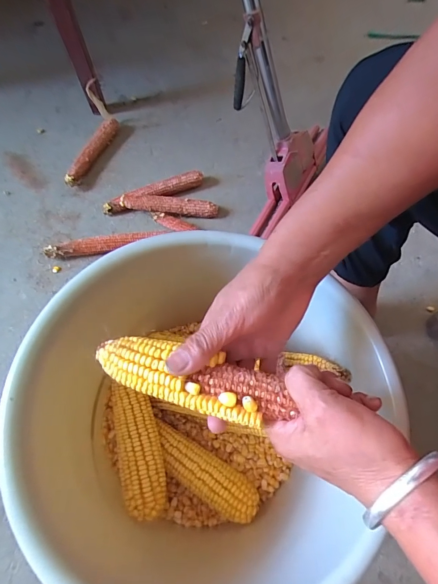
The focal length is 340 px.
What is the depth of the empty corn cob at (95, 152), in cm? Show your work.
Edges: (116, 119), (67, 184)
Physical span ≈ 18.7 cm
Span in the image = √((116 - 67)² + (184 - 119)²) = 81 px
Depth = focal length × physical span / span in the image = 340 × 18.7 / 81 = 78.5 cm
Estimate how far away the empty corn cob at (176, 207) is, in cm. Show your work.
Edges: (121, 200), (219, 210)
Physical span ≈ 21.4 cm
Span in the image = √((219 - 121)² + (210 - 200)²) = 99 px
Depth = focal length × physical span / span in the image = 340 × 21.4 / 99 = 73.5 cm
